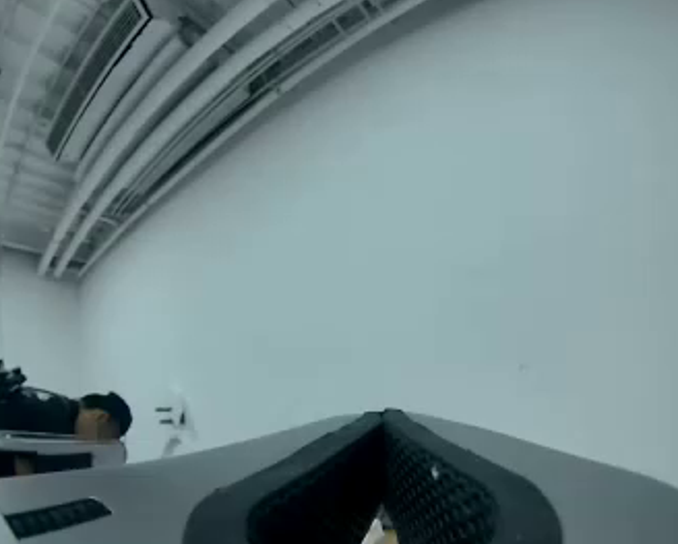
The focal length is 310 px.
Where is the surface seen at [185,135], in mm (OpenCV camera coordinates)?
(-991, -853, 1811)

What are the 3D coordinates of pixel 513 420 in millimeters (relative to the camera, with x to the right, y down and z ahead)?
(468, 413, 730)

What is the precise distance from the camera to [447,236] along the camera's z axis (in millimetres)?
944

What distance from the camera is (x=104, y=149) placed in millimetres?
1690

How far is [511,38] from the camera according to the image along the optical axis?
920mm

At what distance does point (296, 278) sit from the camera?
1.269 meters

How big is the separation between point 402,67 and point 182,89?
1.176m

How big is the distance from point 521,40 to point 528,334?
1.083 metres

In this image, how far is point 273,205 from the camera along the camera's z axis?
1.443m

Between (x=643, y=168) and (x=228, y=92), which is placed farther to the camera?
(x=228, y=92)

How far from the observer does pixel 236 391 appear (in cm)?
135.3

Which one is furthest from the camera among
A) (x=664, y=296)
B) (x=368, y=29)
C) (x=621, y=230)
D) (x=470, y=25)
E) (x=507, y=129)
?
(x=368, y=29)

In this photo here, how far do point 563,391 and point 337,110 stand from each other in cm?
139.2

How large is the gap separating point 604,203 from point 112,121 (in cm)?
239.5

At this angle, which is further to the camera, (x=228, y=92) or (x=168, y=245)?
(x=168, y=245)

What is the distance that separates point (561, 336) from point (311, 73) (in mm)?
1605

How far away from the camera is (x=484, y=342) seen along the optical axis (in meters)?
0.820

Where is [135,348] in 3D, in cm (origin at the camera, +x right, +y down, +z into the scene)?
(-143.7, 53.7, 200.8)

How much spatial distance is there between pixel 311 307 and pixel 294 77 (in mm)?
1190

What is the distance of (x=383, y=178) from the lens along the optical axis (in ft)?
3.694

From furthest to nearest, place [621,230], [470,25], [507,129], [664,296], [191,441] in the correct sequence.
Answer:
[191,441]
[470,25]
[507,129]
[621,230]
[664,296]

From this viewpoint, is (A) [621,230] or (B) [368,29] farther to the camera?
(B) [368,29]

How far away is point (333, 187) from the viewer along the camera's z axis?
125.6 cm
